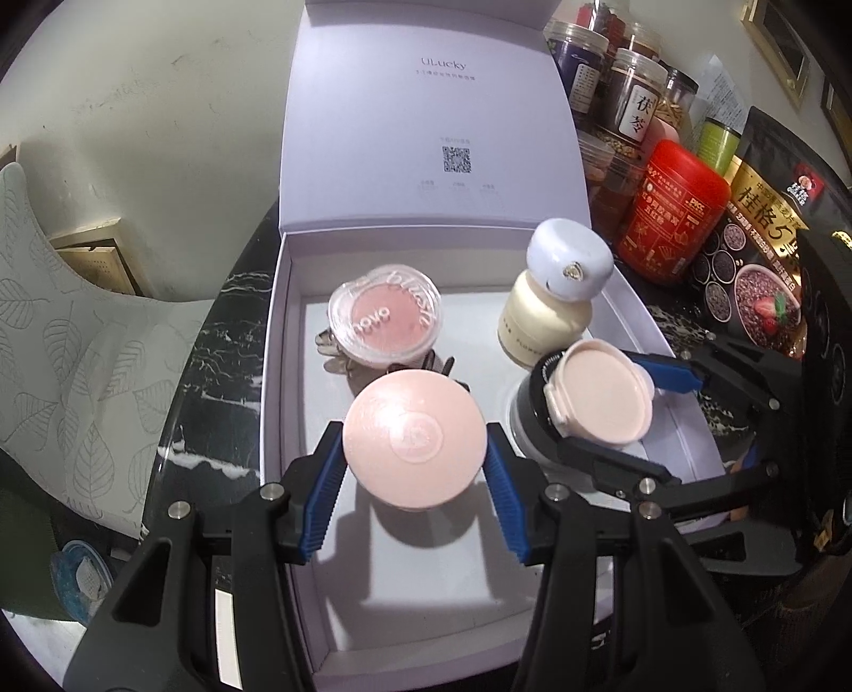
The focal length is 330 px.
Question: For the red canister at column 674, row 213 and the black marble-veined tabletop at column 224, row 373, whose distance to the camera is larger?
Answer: The red canister

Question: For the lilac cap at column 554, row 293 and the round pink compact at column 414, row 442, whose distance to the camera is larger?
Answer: The lilac cap

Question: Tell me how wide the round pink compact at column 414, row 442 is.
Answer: 4.9 centimeters

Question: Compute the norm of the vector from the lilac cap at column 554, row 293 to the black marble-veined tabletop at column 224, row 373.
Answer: 20.3 centimeters

